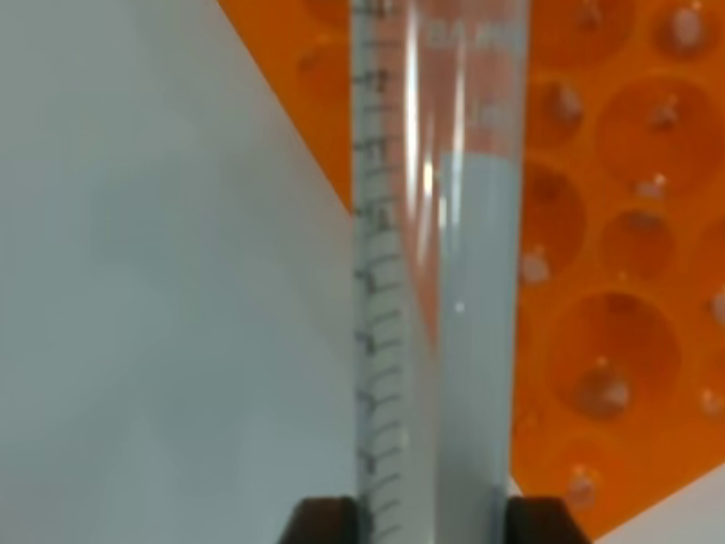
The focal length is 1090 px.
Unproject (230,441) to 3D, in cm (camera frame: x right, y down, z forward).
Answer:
(-3.5, 4.6, 29.2)

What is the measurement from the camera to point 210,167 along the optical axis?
31.5 cm

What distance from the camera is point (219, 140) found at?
0.32m

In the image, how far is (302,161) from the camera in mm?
311

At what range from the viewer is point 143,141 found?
31.9 cm

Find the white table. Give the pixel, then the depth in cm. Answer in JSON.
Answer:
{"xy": [51, 277], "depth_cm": 31.2}

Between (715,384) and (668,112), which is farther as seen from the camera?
(668,112)

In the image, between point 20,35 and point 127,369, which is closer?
point 127,369

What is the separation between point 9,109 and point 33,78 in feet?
0.04

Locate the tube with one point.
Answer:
[433,277]

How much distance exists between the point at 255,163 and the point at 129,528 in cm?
10.6

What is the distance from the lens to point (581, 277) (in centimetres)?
23.6

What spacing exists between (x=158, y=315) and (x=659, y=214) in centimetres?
14.0

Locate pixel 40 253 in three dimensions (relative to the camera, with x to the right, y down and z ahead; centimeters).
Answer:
(-9.2, -0.5, 31.4)

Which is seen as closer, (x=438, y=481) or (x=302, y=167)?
(x=438, y=481)

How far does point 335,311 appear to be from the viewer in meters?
0.30

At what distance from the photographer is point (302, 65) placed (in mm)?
258

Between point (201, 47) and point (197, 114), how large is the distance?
0.84 inches

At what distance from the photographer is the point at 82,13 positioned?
334 millimetres
